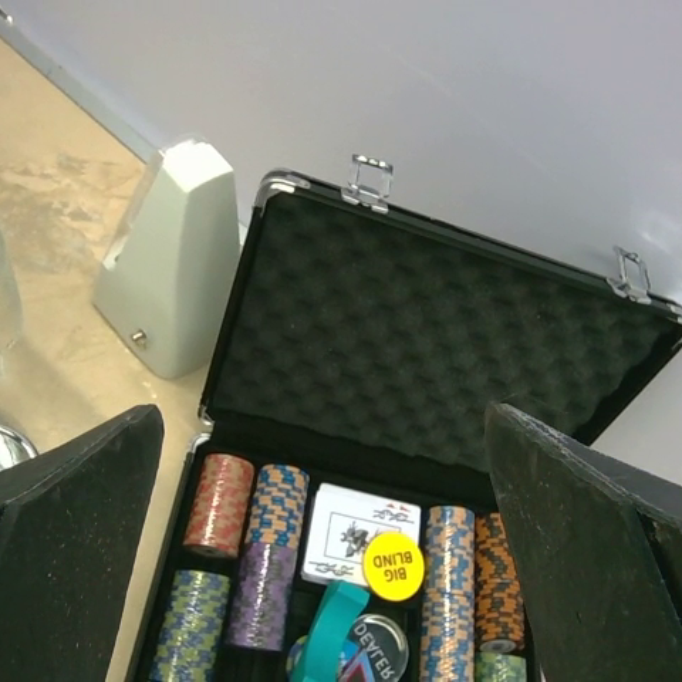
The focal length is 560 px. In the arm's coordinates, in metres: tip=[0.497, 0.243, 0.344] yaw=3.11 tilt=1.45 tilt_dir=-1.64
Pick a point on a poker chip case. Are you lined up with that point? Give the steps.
Poker chip case: pixel (380, 323)
Where the gripper would land if lowered straight down: (203, 588)
Error right in the image ≈ 0.088 m
Error up in the image ≈ 0.157 m
Image right, in the arm's axes = (cos(yaw), sin(yaw)) = (cos(3.11), sin(3.11)) = (-1.000, 0.032)
Image up, in the arm's axes = (-sin(yaw), cos(yaw)) = (-0.032, -1.000)
Move = error right × image right + error up × image up = 0.088 × (-1.000, 0.032) + 0.157 × (-0.032, -1.000) = (-0.093, -0.154) m
Target = tip + move = (0.497, 0.243) + (-0.093, -0.154) = (0.404, 0.089) m
Length of the move = √((-0.093)² + (-0.154)²) = 0.180 m
Lined up (within 0.02 m)? 0.180 ≥ 0.02, so no
